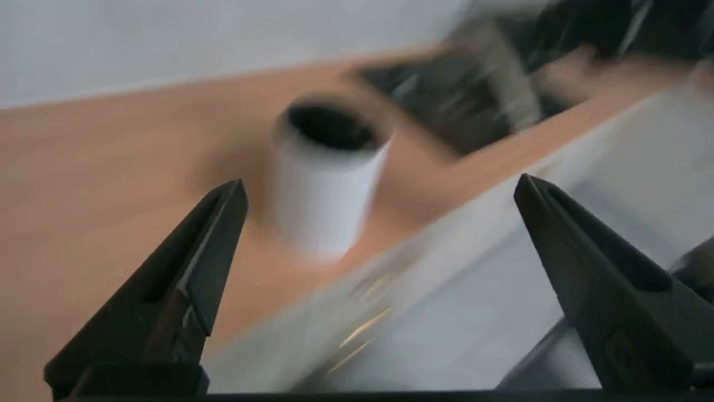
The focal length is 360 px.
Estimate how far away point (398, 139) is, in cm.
85.8
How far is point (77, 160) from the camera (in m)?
0.59
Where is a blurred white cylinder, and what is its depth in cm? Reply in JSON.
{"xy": [325, 178], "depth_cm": 42.7}
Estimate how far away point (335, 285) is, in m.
0.56
